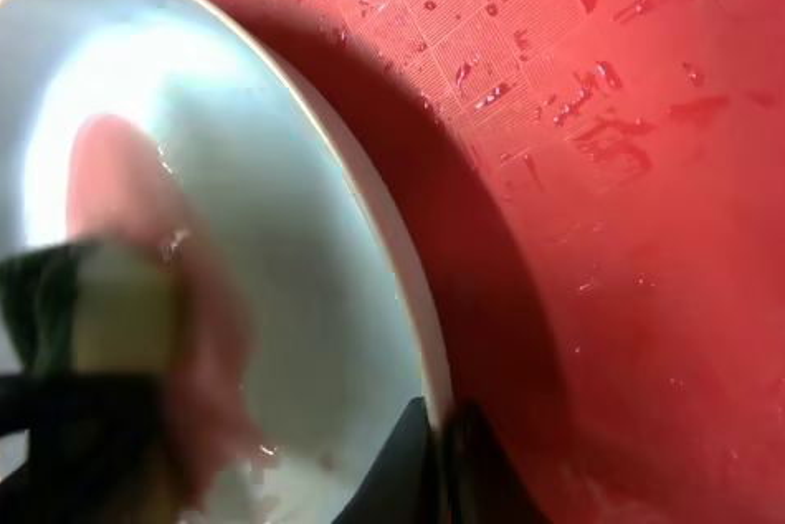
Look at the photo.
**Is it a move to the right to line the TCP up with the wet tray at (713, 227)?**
Yes.

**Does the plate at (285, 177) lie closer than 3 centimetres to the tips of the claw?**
No.

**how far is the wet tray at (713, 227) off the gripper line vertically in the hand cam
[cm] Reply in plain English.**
Should be 3.9 centimetres up.

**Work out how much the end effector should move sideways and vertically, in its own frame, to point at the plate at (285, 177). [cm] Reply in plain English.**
Move the gripper 3.3 centimetres left and 3.3 centimetres up.

